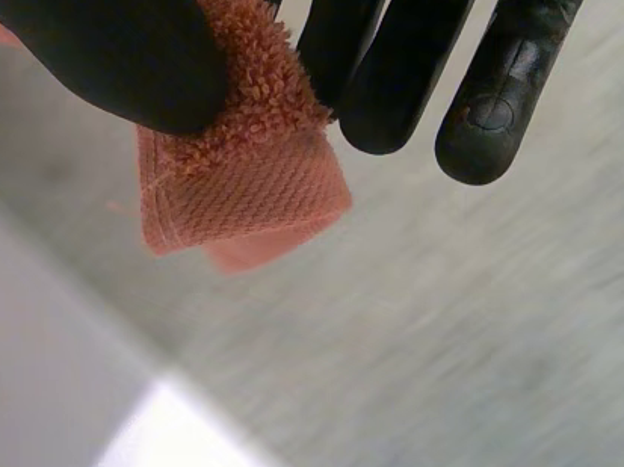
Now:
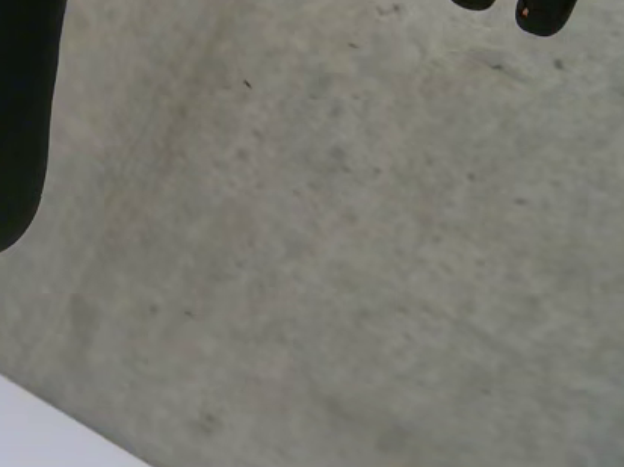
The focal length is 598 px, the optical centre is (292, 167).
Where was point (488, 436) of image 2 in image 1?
[311, 281]
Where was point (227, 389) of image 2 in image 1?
[57, 162]
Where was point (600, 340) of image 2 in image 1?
[452, 219]
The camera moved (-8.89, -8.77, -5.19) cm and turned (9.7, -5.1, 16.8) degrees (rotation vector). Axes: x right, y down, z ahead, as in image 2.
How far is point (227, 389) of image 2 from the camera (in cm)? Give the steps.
Match in image 1: (57, 162)
Lens distortion: small
Corrected for the turn = (57, 162) rotated by (-9.7, 5.1, -16.8) degrees = (135, 322)
Shift in x = 135 - 227 = -92 px
Pixels from centre = 135 - 292 = -157 px
Depth = (focal length * move right - pixels from centre * move ahead) / shift = (598 * (-8.89) - (-157) * (-5.19)) / (-92) = (-5316.22 - 814.83) / (-92) = -6131.05 / (-92) = 66.6 cm
